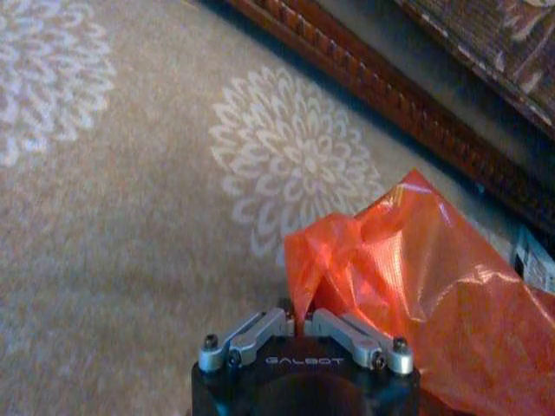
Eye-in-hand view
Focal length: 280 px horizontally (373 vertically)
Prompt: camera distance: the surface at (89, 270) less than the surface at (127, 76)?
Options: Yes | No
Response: Yes

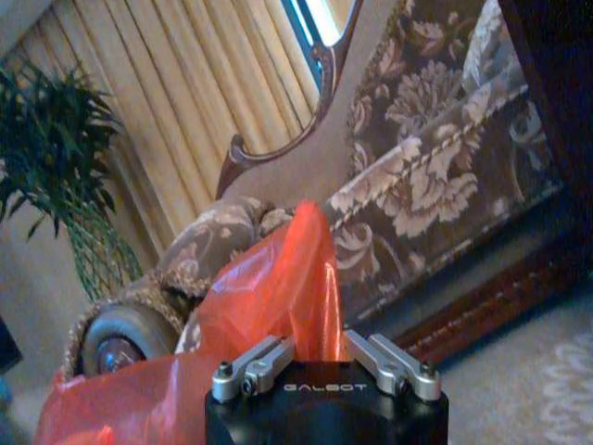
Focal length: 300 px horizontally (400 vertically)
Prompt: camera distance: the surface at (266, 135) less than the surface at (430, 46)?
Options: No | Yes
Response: No

